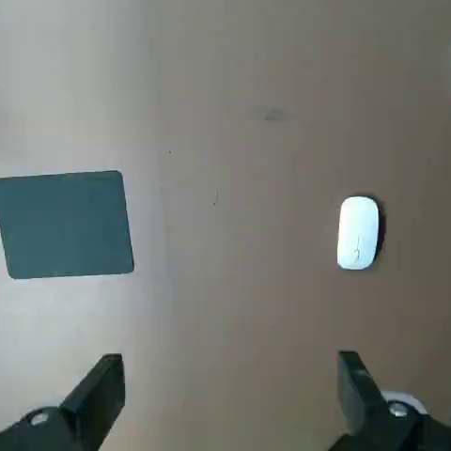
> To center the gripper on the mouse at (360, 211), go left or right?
My answer: right.
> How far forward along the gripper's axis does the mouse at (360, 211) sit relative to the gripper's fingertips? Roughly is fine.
39 centimetres forward.
